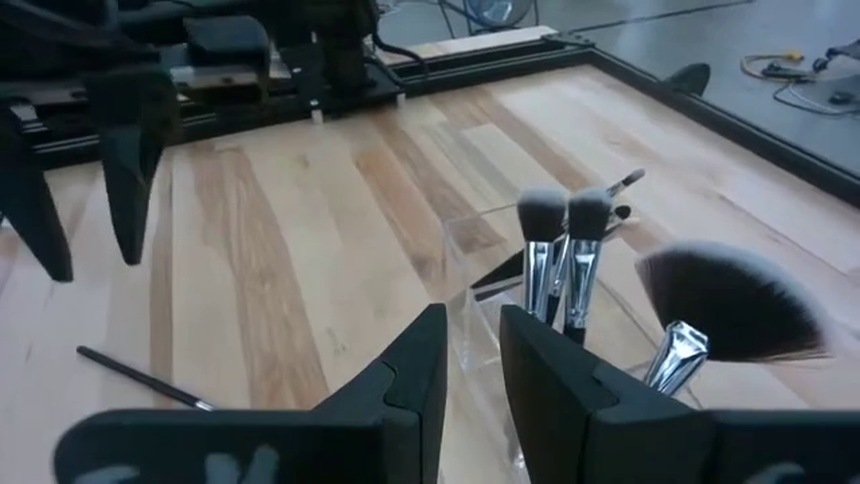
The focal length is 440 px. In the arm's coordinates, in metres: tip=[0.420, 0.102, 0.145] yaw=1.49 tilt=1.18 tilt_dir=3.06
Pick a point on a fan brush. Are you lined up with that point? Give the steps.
Fan brush: pixel (733, 303)
Spot straight below the gripper: below the picture
Error right in the picture ≈ 0.100 m
Error up in the picture ≈ 0.034 m
Picture right, in the arm's axes = (cos(yaw), sin(yaw)) = (cos(1.49), sin(1.49)) = (0.081, 0.997)
Picture up, in the arm's axes = (-sin(yaw), cos(yaw)) = (-0.997, 0.081)
Move = error right × picture right + error up × picture up = 0.100 × (0.081, 0.997) + 0.034 × (-0.997, 0.081) = (-0.026, 0.102) m
Goal = tip + move = (0.420, 0.102) + (-0.026, 0.102) = (0.394, 0.204) m
Distance to move = √((-0.026)² + 0.102²) = 0.105 m
Lined up (within 0.02 m)? 0.105 ≥ 0.02, so no
